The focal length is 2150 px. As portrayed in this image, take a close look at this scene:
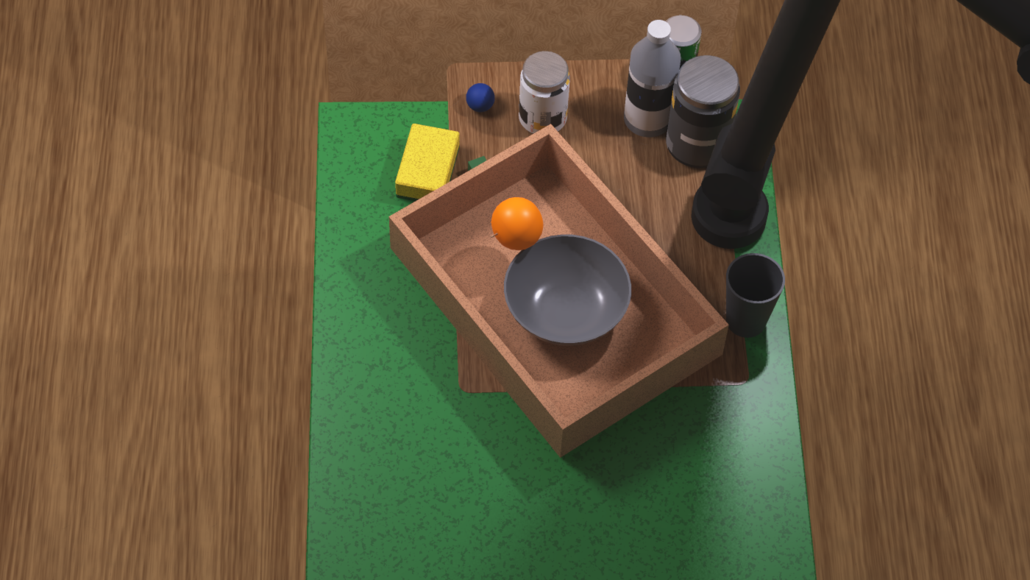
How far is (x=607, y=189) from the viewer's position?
280.9 centimetres

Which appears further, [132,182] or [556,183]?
[132,182]

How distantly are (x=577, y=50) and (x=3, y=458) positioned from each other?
1.158 metres

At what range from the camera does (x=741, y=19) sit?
4.065 metres

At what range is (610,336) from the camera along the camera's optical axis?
2776 millimetres

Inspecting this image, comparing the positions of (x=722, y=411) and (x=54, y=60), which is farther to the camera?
(x=54, y=60)

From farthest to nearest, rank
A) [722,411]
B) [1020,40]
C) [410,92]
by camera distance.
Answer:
[410,92], [722,411], [1020,40]

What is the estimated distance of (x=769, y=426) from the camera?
2.716 metres

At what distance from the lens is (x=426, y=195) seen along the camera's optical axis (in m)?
2.797

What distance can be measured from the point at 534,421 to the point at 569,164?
14.42 inches

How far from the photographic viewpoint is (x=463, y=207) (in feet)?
9.373

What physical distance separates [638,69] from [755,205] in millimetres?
246

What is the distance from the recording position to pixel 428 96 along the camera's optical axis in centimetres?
348.6

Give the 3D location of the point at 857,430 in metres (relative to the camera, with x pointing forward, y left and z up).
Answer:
(3.606, -0.575, -0.237)

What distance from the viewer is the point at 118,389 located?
361.5 centimetres

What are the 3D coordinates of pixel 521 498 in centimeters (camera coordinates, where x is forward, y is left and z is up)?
(265.5, -0.9, -25.8)

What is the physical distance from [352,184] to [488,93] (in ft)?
0.737
